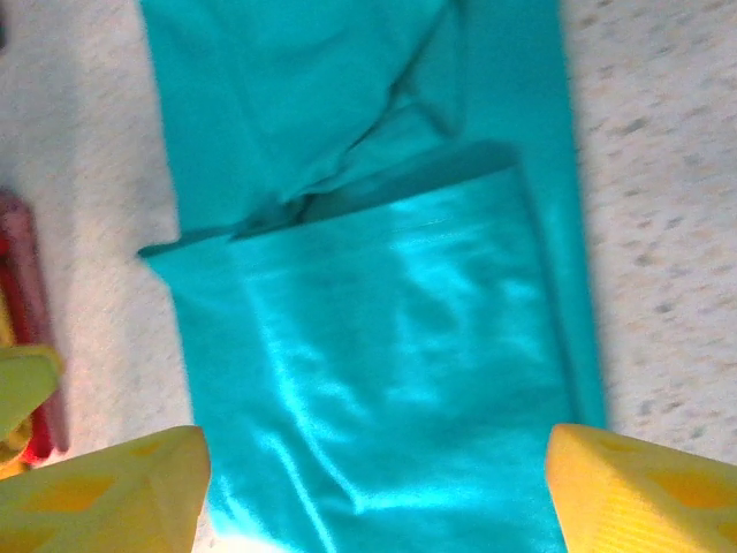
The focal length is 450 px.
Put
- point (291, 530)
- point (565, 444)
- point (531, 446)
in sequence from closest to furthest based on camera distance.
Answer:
point (565, 444), point (531, 446), point (291, 530)

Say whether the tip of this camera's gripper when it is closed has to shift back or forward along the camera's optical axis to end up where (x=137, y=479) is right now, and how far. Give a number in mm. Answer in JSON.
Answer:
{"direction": "back", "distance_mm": 24}

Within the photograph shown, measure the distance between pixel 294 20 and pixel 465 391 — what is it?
175 millimetres

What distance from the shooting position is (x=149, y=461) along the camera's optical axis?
74mm

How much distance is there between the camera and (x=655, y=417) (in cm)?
15.4

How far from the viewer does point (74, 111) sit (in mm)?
317

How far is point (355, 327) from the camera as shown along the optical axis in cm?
20.0

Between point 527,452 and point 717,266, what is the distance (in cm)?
9.0

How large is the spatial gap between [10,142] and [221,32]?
0.270 metres

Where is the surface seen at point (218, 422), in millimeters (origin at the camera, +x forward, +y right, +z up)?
(264, -89, -83)

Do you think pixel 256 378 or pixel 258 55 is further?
pixel 256 378

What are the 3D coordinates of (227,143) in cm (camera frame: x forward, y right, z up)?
(23.1, -7.3, 7.1)

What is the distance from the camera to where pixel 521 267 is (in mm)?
164

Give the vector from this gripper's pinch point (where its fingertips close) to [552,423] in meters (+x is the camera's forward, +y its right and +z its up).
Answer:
(0.070, 0.065, -0.017)

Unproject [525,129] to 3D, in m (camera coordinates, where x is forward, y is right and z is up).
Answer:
(0.158, 0.055, 0.053)

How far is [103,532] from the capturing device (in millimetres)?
60

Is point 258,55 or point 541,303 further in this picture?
point 258,55

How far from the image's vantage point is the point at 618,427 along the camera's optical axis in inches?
6.32

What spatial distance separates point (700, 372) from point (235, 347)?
20.9 cm

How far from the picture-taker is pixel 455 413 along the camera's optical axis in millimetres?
185

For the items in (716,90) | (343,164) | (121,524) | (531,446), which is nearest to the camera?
(121,524)

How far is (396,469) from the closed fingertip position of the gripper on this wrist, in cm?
11.3

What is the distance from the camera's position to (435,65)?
0.172 metres

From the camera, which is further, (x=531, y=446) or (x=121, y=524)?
(x=531, y=446)

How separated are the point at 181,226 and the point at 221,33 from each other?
10.2cm

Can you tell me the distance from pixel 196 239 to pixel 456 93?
0.506 ft

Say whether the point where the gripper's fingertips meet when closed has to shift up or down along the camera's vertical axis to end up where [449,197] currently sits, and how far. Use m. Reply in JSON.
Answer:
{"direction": "up", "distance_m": 0.065}
